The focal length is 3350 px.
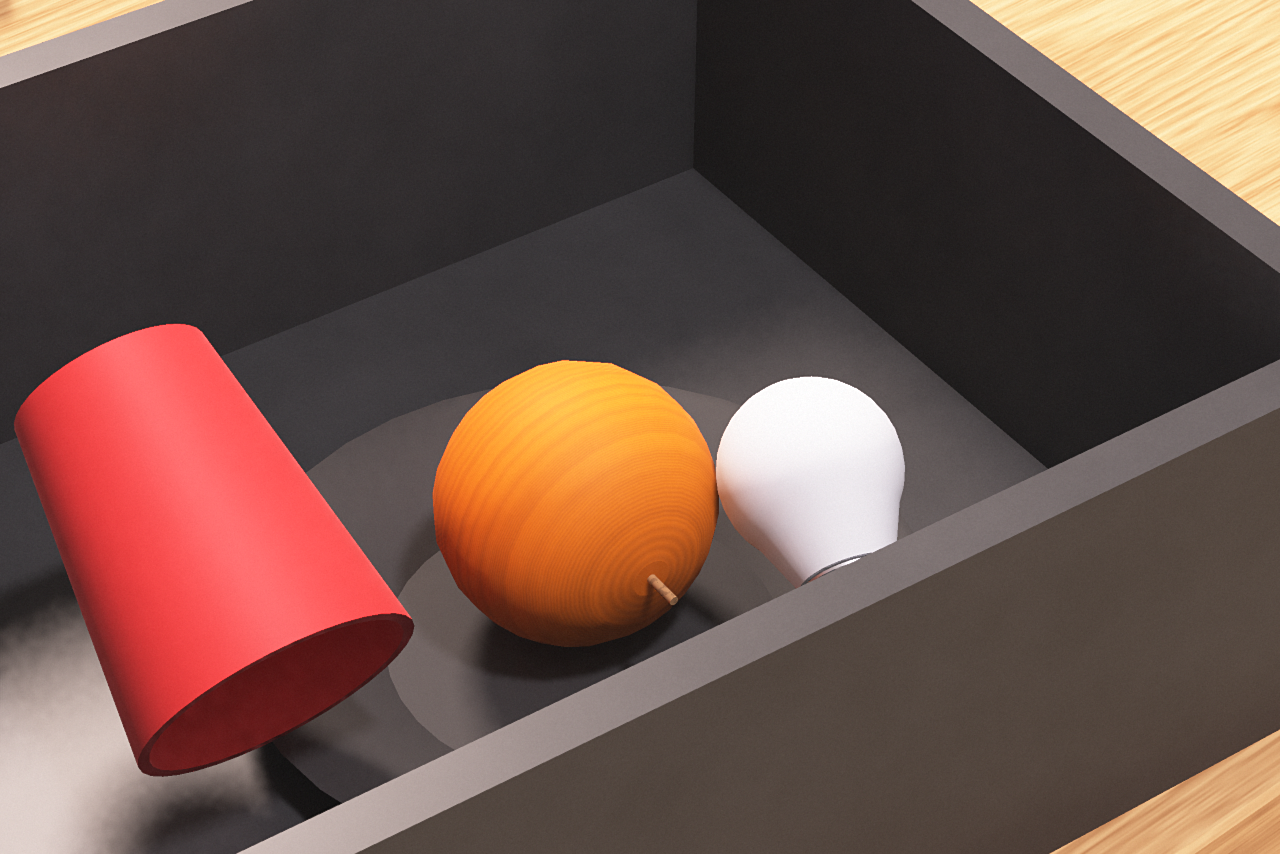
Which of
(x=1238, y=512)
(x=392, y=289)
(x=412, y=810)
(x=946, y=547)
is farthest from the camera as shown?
(x=392, y=289)

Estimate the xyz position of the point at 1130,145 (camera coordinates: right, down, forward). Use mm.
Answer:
(127, -73, 871)

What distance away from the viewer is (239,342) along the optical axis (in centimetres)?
98.7

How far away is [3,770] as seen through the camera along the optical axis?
85.7 cm

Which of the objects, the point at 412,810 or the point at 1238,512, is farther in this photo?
the point at 1238,512

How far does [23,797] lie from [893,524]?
0.23m

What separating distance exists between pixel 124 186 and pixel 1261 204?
36.1 centimetres

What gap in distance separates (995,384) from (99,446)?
28.0cm

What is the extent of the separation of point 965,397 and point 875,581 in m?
0.24

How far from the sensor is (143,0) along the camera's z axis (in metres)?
1.14

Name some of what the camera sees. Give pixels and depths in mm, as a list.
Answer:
- bulb (811, 476): 844 mm

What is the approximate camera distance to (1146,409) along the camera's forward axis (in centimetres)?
89.9

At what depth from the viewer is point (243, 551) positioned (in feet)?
2.58

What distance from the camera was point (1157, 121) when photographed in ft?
3.57

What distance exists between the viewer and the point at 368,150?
97.5 cm

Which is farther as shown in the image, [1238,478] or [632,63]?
[632,63]

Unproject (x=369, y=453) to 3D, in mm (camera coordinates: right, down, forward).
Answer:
(-75, 7, 930)

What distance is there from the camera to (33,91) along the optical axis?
0.89 metres
